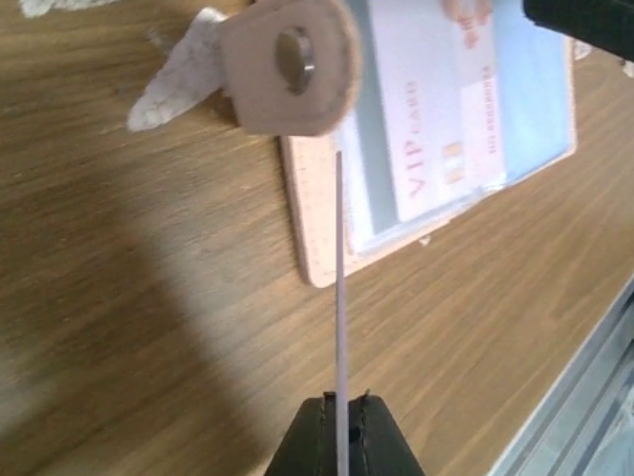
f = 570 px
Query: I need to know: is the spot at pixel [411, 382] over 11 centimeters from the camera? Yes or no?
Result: yes
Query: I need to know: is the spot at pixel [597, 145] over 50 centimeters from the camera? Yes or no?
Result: no
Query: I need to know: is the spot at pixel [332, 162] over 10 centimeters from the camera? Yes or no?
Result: yes
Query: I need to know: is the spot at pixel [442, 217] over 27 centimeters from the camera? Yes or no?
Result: no
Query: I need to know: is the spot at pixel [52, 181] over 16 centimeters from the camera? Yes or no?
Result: no
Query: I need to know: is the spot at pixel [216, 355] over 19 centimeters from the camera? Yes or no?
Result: no
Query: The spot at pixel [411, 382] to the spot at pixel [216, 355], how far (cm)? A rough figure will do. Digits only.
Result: 8
